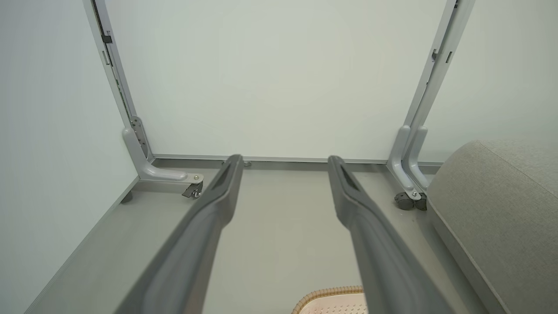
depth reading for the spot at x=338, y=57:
644 mm.
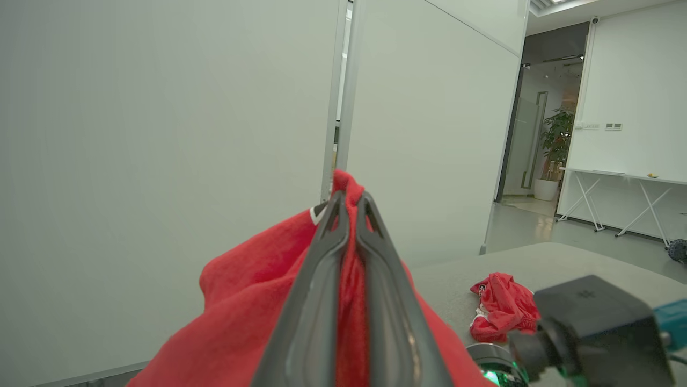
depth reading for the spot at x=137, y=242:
601 mm.
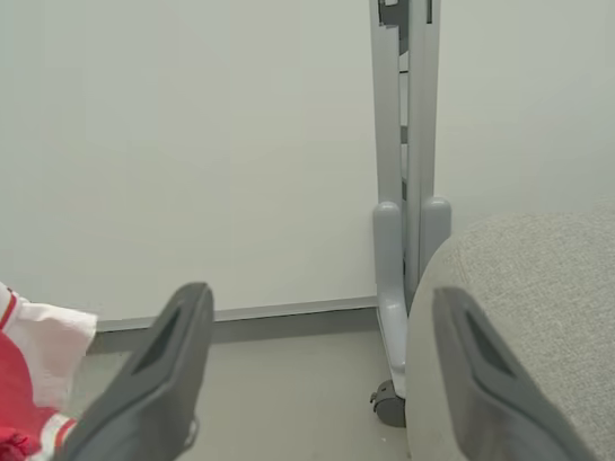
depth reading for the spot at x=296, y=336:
893 mm.
